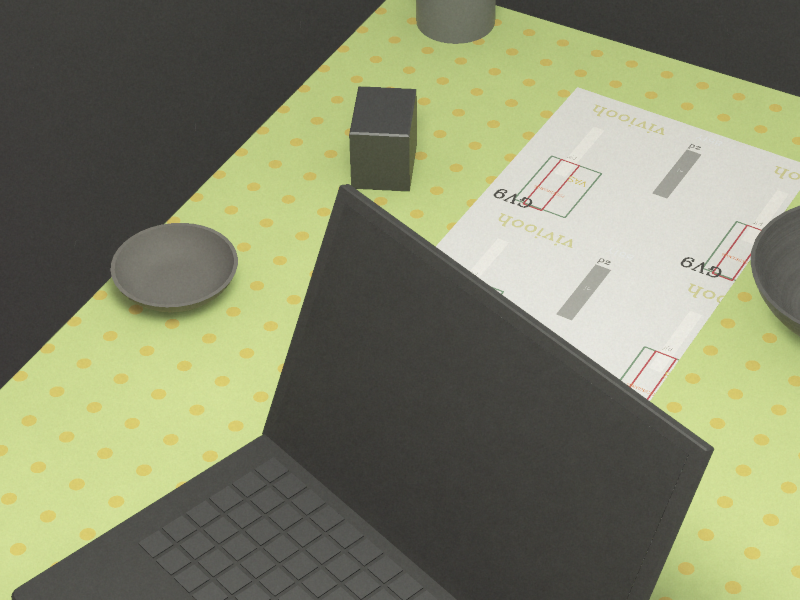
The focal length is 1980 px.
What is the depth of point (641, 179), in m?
1.55
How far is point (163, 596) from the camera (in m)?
1.24
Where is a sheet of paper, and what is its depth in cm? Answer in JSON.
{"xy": [622, 230], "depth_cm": 150.5}
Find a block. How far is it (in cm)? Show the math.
Pixel: (383, 138)
Endpoints: (380, 189), (385, 87)
Span in pixels = √((385 - 380)² + (189 - 87)²) = 102 px
Actual span ≈ 8.0 cm
Depth = focal length · actual span / span in pixels = 1980 · 8.0 / 102 = 155.3 cm
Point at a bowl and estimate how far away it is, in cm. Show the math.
Pixel: (174, 266)
Endpoints: (111, 267), (236, 267)
Span in pixels = 236 - 111 = 125 px
Actual span ≈ 9.1 cm
Depth = focal length · actual span / span in pixels = 1980 · 9.1 / 125 = 144.1 cm
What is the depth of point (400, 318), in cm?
123.4
